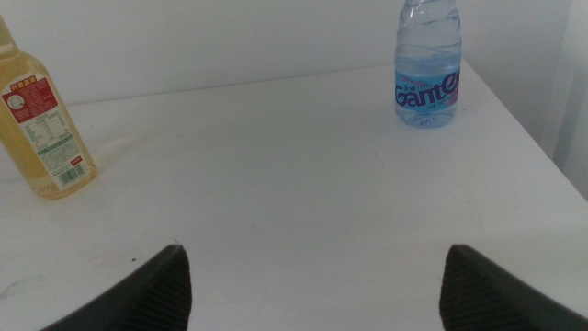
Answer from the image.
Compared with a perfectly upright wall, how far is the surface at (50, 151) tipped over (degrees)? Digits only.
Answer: 2
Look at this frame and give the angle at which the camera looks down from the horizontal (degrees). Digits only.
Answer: 34
